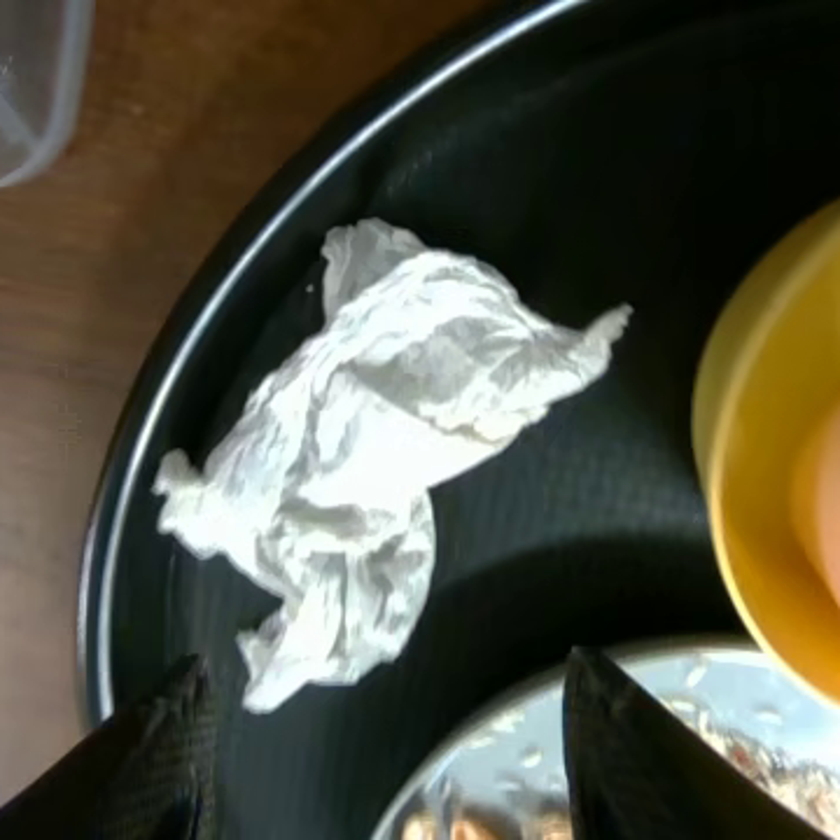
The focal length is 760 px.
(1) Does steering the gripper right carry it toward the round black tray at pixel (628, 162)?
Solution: yes
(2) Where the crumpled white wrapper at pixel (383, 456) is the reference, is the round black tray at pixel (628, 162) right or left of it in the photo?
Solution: right
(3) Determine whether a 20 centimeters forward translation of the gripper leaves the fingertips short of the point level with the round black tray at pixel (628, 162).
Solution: no
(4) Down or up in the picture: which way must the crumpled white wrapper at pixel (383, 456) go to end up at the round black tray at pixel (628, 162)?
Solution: up
